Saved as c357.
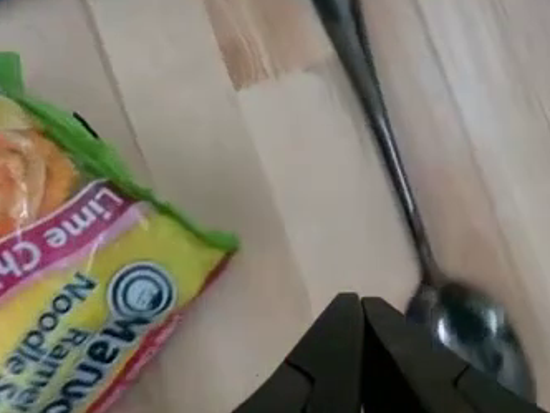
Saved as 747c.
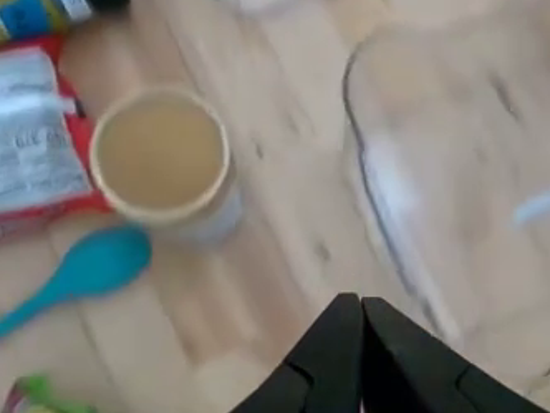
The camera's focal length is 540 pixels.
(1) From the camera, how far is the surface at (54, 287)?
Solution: 319 mm
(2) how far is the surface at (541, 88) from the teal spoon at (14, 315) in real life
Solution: 362 mm
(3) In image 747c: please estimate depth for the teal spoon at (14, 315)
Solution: 320 mm
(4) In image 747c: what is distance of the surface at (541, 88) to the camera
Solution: 353 mm
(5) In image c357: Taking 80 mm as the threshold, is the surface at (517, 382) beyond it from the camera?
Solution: Yep
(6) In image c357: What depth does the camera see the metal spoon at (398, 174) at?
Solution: 207 mm
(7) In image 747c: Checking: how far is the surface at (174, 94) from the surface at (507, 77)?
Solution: 236 mm
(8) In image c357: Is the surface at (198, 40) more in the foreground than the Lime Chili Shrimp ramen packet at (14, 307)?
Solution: Nope
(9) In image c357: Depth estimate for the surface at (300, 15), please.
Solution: 215 mm
